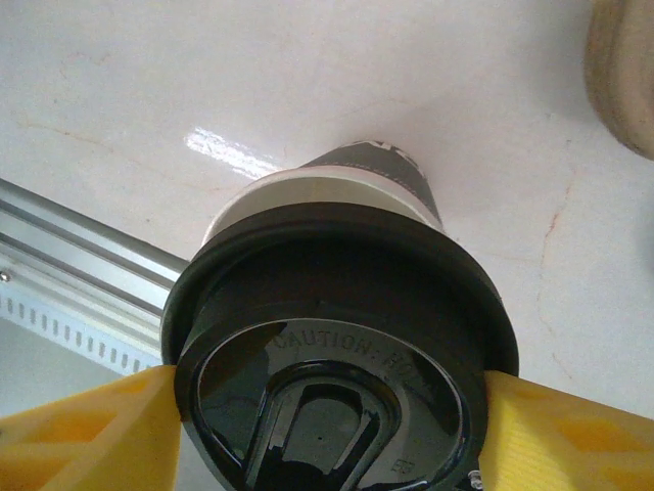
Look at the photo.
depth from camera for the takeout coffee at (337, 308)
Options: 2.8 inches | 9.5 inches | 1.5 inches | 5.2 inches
2.8 inches

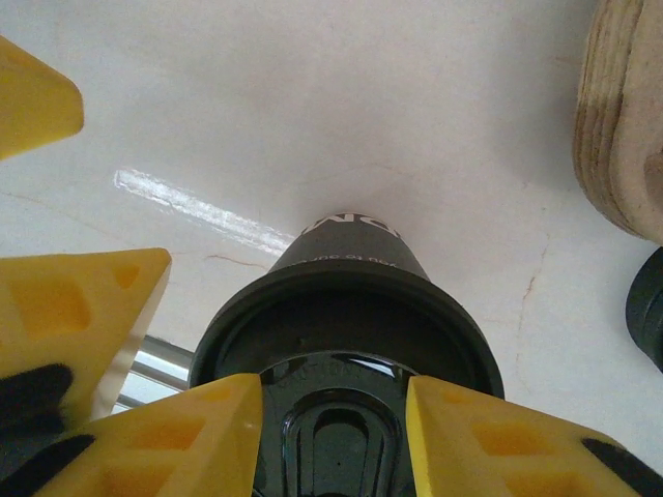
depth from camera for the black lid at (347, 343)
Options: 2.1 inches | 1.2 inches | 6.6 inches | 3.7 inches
3.7 inches

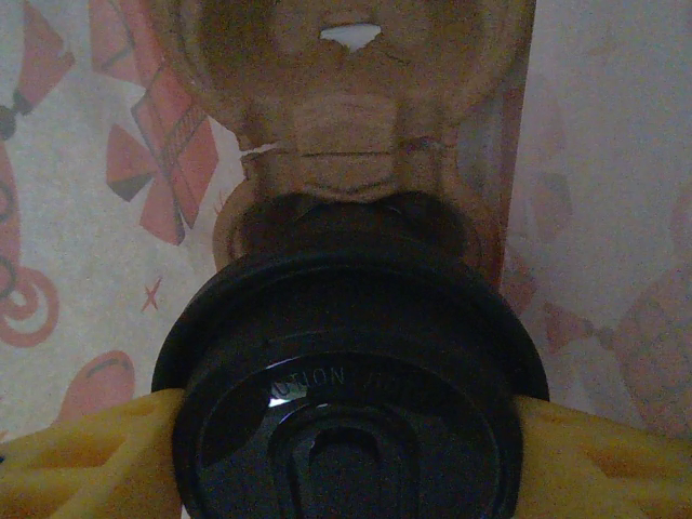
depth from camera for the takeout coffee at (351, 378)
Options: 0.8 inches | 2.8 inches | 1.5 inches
2.8 inches

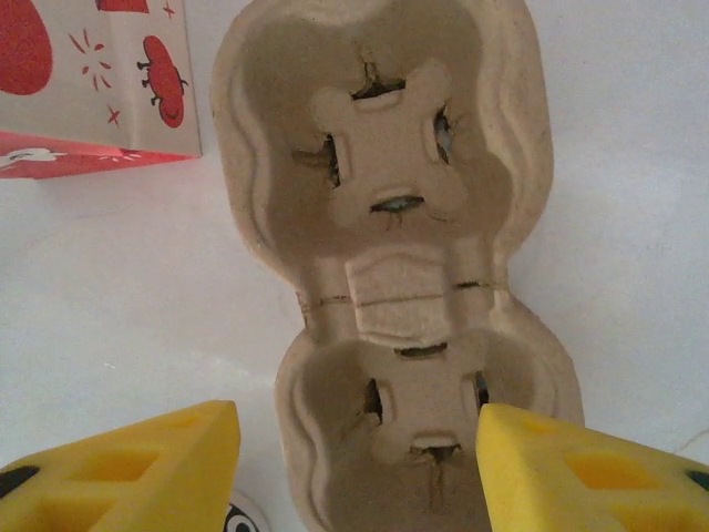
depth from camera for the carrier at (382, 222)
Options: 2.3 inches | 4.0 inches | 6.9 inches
6.9 inches

